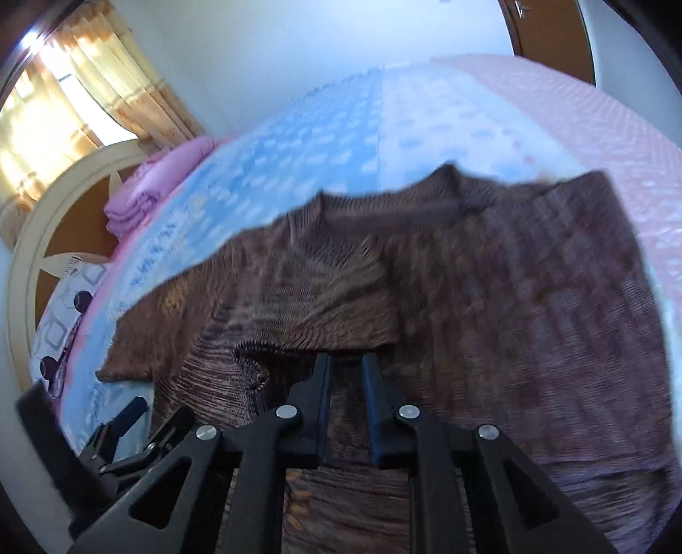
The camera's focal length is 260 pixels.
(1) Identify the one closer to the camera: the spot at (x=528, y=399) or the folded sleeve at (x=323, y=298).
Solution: The spot at (x=528, y=399).
